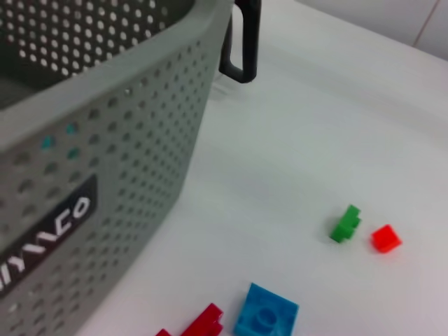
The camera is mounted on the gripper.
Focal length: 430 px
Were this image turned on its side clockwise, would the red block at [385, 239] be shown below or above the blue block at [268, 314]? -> Below
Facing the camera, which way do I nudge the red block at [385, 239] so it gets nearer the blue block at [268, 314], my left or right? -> Right
